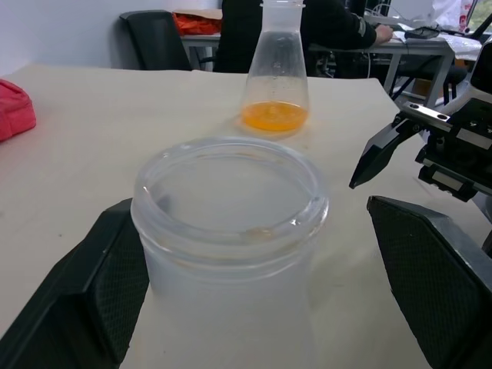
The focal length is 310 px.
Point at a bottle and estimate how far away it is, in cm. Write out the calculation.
Pixel: (275, 100)
Endpoints: (250, 66), (304, 66)
Apparent size = 304 − 250 = 54 px
Physical size ≈ 7.4 cm
Depth = focal length × physical size / apparent size = 310 × 7.4 / 54 = 42.5 cm
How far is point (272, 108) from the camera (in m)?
0.42
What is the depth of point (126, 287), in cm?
6.9
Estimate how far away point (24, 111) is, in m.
0.41
